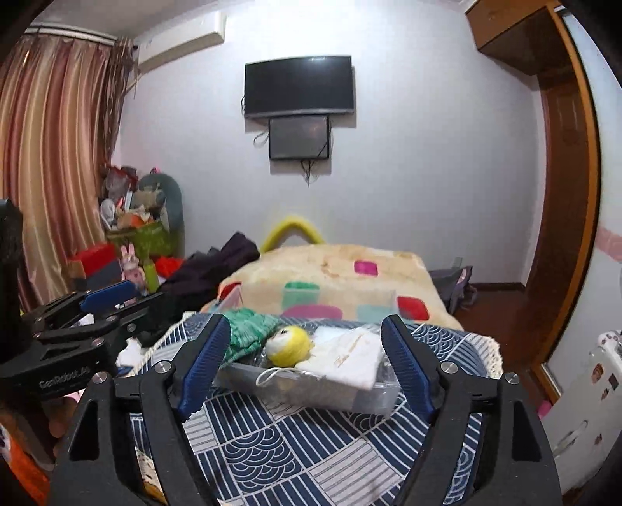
range to the spot at (273, 72): 1.23 meters
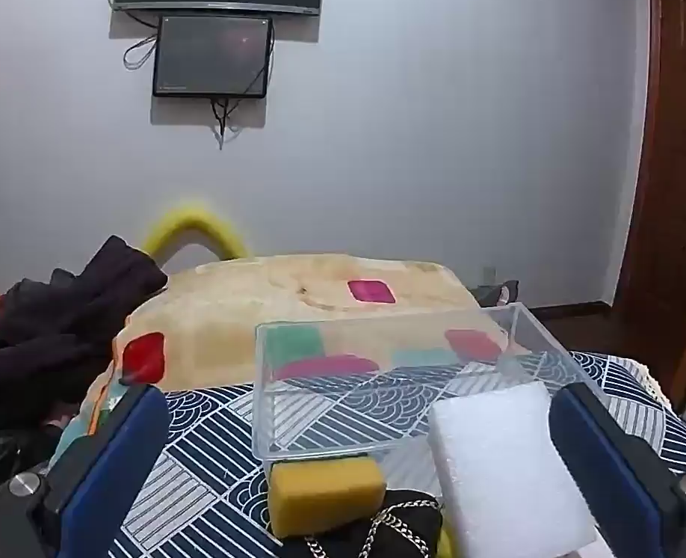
range to the spot at (36, 120): 1.31 meters
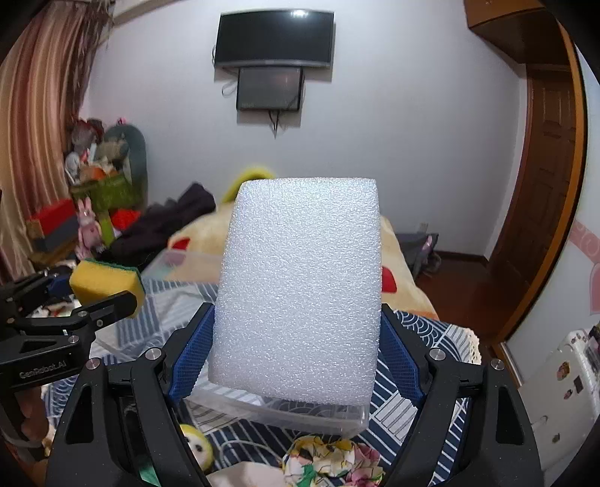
range to the spot at (261, 287): 0.10 meters
